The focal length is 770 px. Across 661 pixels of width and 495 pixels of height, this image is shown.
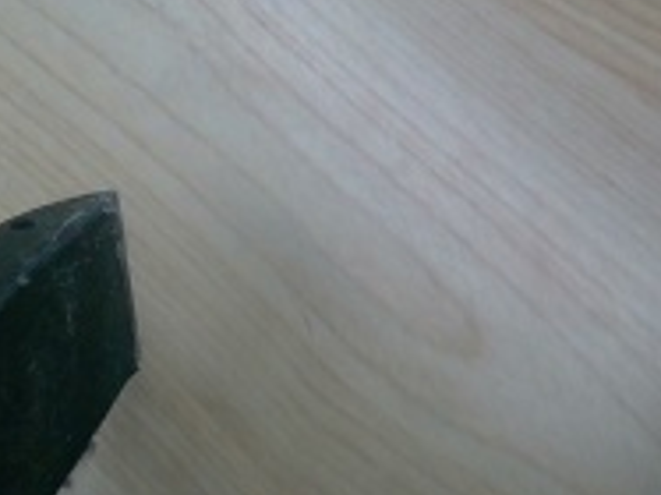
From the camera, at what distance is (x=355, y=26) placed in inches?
4.85

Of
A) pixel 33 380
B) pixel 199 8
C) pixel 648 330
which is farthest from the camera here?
pixel 199 8

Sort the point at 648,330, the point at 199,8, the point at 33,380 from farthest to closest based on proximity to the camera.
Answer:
the point at 199,8 > the point at 648,330 > the point at 33,380

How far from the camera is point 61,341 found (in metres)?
0.081

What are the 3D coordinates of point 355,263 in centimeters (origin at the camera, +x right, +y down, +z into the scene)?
(0.4, 0.2, 11.3)

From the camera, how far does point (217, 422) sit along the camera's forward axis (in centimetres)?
11.0

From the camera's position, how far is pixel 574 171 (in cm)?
11.3

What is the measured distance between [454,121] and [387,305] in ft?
0.099

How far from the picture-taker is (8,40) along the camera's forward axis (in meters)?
0.129

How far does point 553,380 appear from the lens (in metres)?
0.106

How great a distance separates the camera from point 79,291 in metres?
0.084

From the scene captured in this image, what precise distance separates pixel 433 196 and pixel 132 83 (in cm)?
5.1

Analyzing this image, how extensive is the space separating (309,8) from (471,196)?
42 mm

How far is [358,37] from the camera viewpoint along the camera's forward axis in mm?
123

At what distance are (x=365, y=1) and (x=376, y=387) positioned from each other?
0.062 metres

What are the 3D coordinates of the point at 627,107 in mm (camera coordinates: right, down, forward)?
(47, -22, 114)

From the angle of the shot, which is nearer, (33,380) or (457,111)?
(33,380)

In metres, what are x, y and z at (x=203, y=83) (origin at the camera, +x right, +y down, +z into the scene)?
(-0.020, -0.026, 0.123)

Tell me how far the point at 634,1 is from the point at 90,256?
0.092 meters

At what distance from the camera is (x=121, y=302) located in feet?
0.305

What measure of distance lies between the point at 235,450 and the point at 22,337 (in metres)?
0.042

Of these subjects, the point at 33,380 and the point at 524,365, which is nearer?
the point at 33,380
